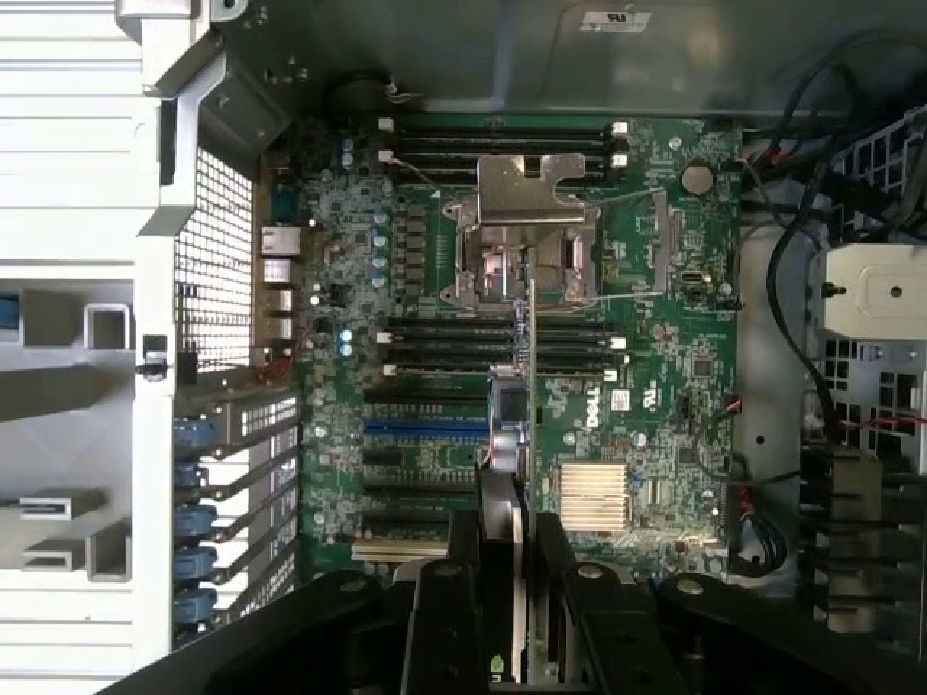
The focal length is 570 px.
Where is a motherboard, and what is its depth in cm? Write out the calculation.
Pixel: (426, 268)
Edges: (299, 345), (735, 347)
Size in pixels = √((735 - 299)² + (347 - 345)²) = 436 px
Real size ≈ 28.3 cm
Depth = focal length × real size / size in pixels = 570 × 28.3 / 436 = 37.0 cm
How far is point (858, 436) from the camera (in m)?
0.333
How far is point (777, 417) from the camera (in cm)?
38.0
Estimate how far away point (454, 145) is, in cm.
36.8
